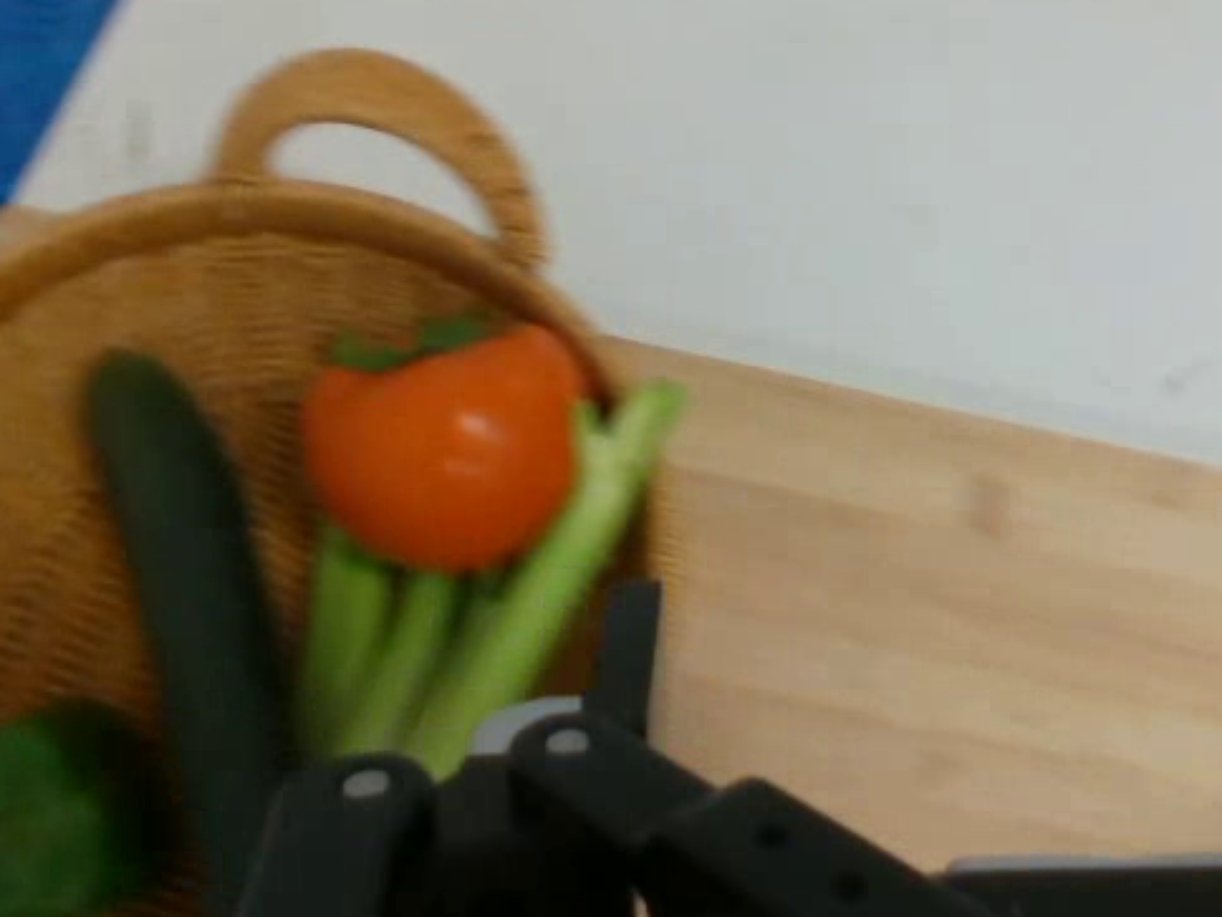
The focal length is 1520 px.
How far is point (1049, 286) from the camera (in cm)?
59.2
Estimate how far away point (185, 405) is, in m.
0.504
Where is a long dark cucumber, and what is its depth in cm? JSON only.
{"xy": [190, 577], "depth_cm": 45.7}
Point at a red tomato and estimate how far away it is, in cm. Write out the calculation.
Location: (445, 443)
Edges: (317, 489), (573, 430)
Size in the image = √((573 − 317)² + (489 − 430)²) = 263 px
Real size ≈ 8.0 cm
Depth = focal length × real size / size in the image = 1520 × 8.0 / 263 = 46.2 cm
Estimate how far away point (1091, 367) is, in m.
0.582
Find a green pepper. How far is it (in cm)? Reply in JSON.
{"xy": [29, 827], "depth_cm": 41.1}
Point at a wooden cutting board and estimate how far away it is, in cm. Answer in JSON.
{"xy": [1054, 622], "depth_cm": 53.4}
